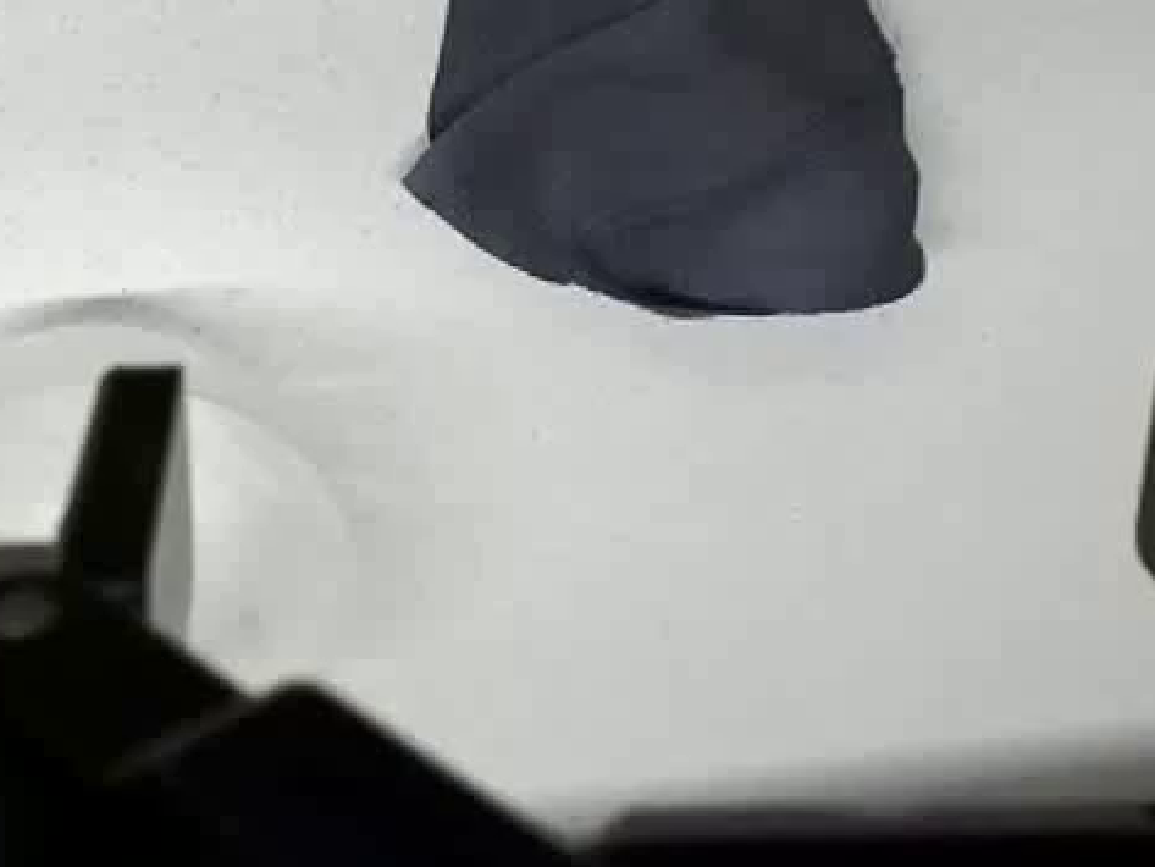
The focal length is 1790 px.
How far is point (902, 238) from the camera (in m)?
0.651
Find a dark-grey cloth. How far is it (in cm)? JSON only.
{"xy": [670, 159], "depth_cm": 64.0}
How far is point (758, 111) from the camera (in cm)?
62.9
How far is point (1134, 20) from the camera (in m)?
0.681
